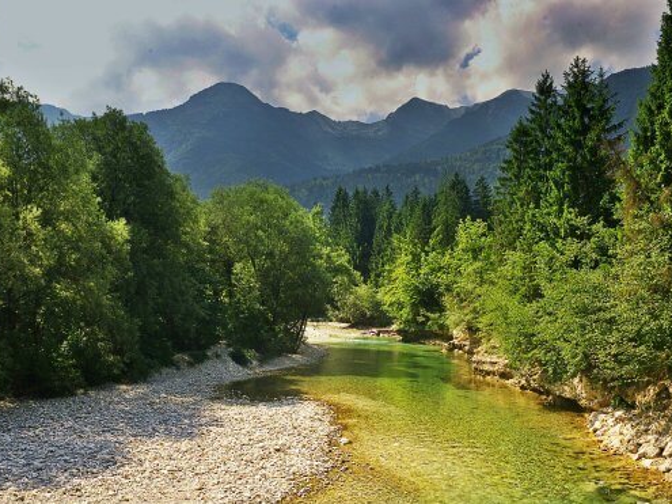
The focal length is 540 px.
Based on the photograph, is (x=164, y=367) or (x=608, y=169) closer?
(x=608, y=169)

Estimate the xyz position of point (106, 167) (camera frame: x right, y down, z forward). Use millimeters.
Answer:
(-15956, -5844, 37159)

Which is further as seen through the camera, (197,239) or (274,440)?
(197,239)

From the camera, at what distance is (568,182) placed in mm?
35654

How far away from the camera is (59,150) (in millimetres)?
28403

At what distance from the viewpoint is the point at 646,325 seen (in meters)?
18.6

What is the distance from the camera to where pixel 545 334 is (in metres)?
27.4

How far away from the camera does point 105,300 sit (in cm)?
2812

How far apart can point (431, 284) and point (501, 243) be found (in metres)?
23.8

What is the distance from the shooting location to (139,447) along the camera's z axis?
18.4 meters

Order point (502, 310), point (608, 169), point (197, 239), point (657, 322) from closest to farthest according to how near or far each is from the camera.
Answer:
point (657, 322), point (608, 169), point (502, 310), point (197, 239)

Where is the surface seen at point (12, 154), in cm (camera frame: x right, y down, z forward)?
(-1641, -496, 2704)

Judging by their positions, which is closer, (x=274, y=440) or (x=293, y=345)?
(x=274, y=440)

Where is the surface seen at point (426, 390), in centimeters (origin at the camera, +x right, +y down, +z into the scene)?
(561, 858, 3357)

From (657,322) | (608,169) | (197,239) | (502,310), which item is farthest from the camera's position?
(197,239)

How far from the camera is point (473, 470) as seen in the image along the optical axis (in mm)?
17900

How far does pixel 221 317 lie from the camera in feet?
154

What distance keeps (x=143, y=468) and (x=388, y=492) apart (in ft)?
24.3

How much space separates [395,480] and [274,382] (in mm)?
21079

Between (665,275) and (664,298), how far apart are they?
81 cm

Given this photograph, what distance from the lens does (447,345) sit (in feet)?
211

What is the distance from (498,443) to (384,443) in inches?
177

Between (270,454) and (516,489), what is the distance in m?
8.05
